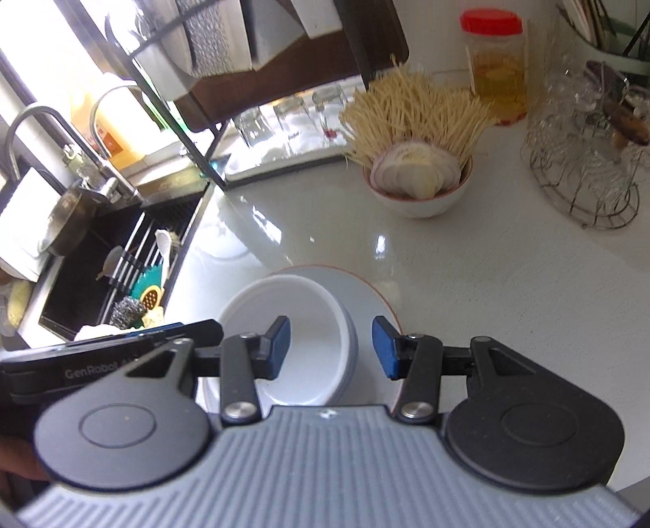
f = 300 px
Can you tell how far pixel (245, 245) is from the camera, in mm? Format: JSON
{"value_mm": 402}
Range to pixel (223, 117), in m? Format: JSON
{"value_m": 0.461}
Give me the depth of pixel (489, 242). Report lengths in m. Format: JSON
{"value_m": 0.285}
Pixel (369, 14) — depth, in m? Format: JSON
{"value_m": 0.304}
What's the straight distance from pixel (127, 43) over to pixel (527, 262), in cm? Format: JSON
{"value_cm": 55.7}
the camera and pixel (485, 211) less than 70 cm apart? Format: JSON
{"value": true}
